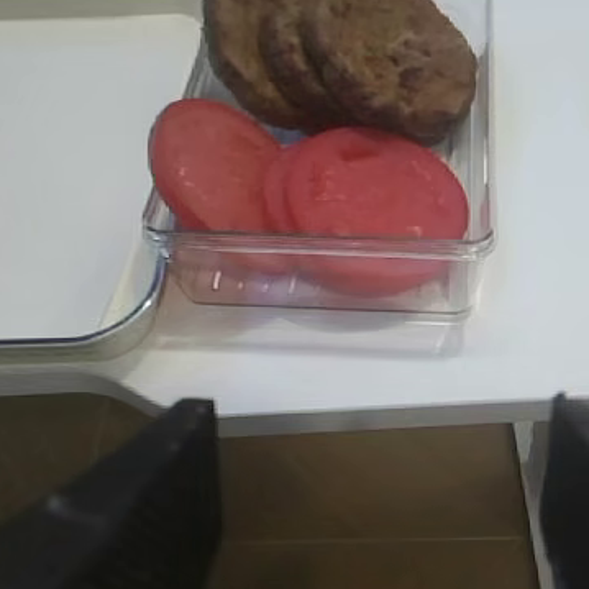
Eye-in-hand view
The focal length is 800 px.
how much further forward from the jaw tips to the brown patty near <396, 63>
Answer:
Roughly 11.1 in.
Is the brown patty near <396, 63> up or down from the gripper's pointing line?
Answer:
Up.
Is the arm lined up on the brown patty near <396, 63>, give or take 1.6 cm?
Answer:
No.
